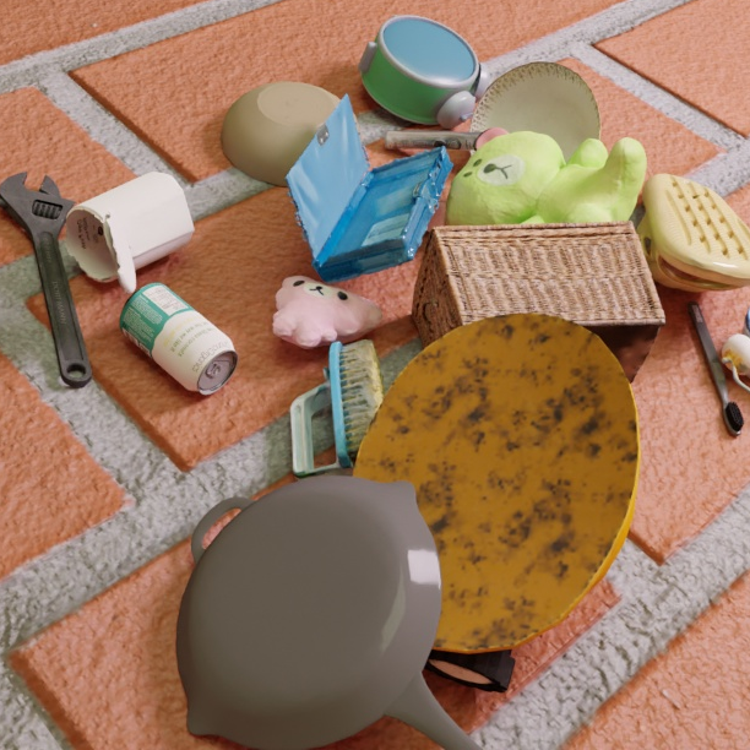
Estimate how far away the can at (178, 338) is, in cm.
94.5
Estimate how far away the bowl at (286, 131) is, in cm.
118.7
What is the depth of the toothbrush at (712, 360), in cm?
102.9
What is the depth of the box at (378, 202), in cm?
103.7
